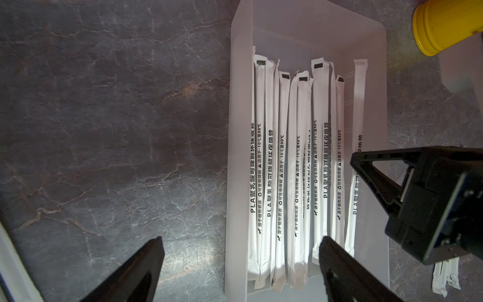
1. Tell me whether the jaws would still fall short of the straws at pixel 295,157 once pushed 5 cm along their axis. Answer yes or no.
yes
2. Are you pointing at the straws at pixel 295,157 closely enough that the miss is under 4 cm? Answer yes or no.
no
